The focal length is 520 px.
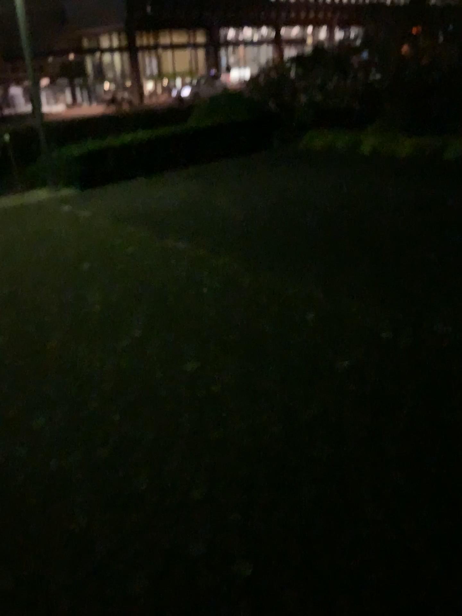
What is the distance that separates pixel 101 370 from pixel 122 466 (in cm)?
88

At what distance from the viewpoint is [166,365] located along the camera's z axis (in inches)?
125

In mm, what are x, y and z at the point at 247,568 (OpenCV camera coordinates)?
(65, 972, 1903)

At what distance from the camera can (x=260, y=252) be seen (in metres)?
4.90

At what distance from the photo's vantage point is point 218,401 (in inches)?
111

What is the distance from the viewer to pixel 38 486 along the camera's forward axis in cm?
234

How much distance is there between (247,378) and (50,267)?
2.79 m

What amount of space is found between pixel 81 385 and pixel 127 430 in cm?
55

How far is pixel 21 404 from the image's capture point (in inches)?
115

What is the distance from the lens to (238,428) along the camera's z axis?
2609 millimetres

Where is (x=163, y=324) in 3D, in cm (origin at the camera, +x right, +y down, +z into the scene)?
(-47, 17, 368)

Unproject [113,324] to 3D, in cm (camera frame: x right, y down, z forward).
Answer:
(-83, 17, 372)

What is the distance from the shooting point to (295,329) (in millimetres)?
3484

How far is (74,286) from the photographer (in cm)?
445

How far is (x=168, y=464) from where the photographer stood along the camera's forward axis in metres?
2.41
